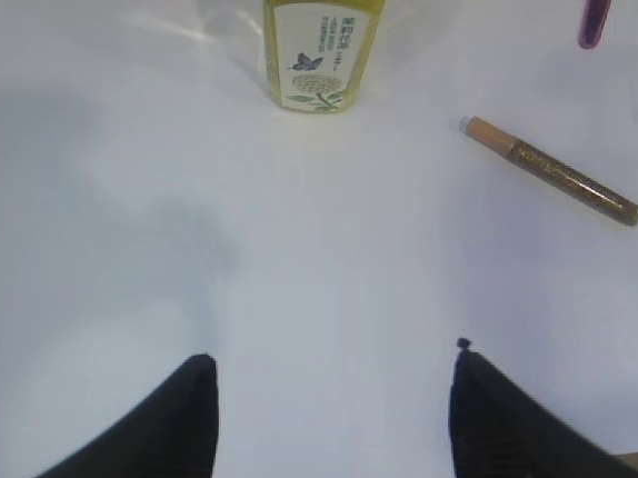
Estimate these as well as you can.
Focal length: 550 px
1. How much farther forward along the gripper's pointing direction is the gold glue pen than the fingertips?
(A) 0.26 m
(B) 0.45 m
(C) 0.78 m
(A) 0.26 m
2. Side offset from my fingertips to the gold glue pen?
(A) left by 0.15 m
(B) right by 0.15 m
(B) right by 0.15 m
